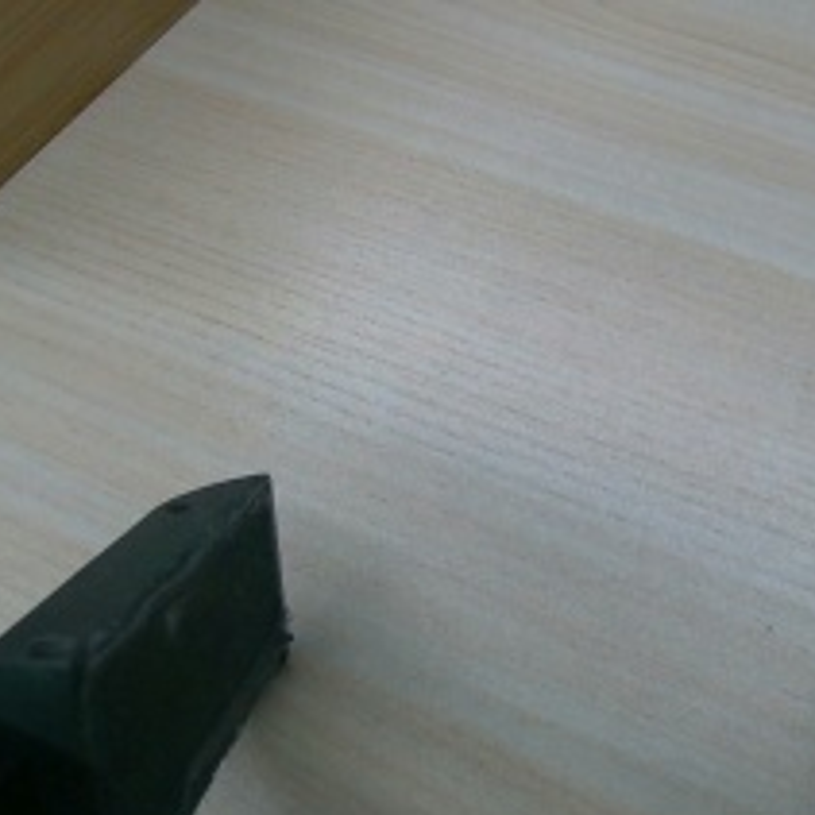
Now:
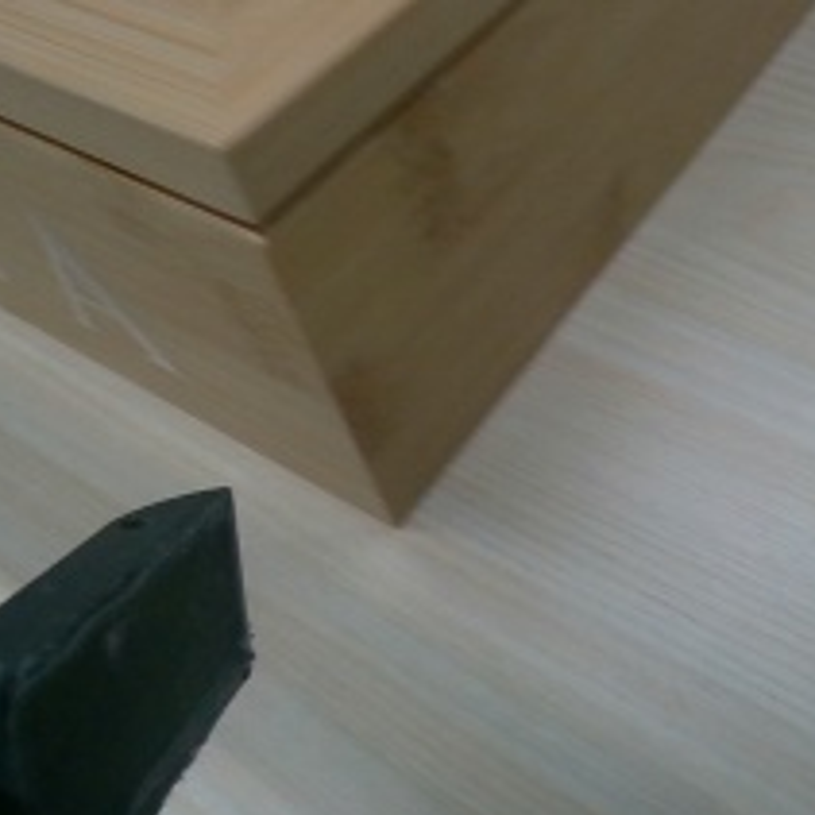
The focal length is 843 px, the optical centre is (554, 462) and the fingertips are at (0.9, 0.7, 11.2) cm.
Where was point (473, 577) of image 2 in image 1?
out of view
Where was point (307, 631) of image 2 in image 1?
out of view
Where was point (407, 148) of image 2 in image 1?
out of view
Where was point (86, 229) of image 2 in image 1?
out of view
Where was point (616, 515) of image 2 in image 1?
[184, 239]
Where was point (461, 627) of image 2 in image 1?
out of view
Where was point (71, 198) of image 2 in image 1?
out of view
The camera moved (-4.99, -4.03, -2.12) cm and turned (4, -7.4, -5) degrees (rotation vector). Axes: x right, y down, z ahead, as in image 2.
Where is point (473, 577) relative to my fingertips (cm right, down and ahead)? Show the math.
In image 1: out of view, so can't triangulate
Depth ≈ 15.7 cm
Right of the camera = (x − centre x) × depth / focal length = (473 − 554) × 15.7 / 843 = -1.5 cm
Down from the camera = (y − centre y) × depth / focal length = (577 − 462) × 15.7 / 843 = 2.1 cm
Offset = (right, down, depth) − fingertips = (-1.5, 2.1, 15.7) − (0.9, 0.7, 11.2) = (-2.4, 1.4, 4.5) cm
Between the fingers? no
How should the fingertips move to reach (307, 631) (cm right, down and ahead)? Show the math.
In image 1: out of view, so can't triangulate
Depth ≈ 15.3 cm
Right of the camera = (x − centre x) × depth / focal length = (307 − 554) × 15.3 / 843 = -4.5 cm
Down from the camera = (y − centre y) × depth / focal length = (631 − 462) × 15.3 / 843 = 3.1 cm
Offset = (right, down, depth) − fingertips = (-4.5, 3.1, 15.3) − (0.9, 0.7, 11.2) = (-5.4, 2.4, 4.1) cm
Between the fingers? no
